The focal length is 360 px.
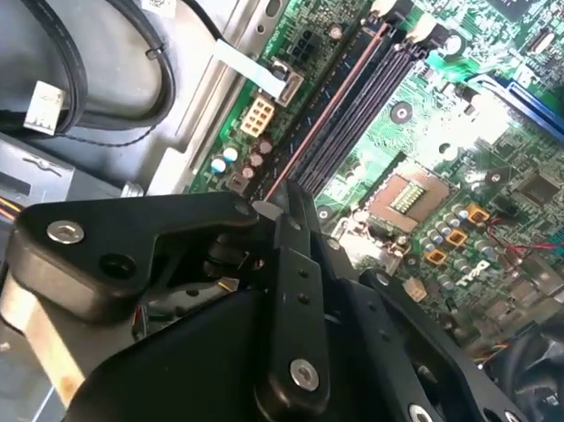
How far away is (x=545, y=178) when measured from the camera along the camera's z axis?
0.711 ft

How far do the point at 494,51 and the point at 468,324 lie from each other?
194 millimetres

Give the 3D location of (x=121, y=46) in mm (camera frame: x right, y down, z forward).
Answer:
(-86, -89, 190)

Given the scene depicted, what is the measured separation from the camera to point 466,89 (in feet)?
0.619

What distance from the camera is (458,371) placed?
0.087 meters

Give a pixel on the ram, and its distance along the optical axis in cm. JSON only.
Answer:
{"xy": [327, 110], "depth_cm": 15.9}

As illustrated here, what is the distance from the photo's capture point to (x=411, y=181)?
21.4 cm

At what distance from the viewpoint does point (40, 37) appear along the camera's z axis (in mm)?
186

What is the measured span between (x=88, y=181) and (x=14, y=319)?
0.160 m

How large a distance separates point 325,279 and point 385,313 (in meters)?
0.021

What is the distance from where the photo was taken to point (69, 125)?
0.182 meters

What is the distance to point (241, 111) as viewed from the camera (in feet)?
0.633

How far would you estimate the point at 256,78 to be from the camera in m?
0.166

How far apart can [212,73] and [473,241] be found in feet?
0.650

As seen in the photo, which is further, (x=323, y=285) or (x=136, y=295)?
(x=323, y=285)

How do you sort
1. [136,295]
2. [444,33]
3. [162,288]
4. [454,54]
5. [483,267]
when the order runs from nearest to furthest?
[136,295] → [162,288] → [444,33] → [454,54] → [483,267]

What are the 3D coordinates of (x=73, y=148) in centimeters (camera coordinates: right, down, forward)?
(-12.7, -3.8, 21.6)

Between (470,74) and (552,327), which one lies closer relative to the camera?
(470,74)
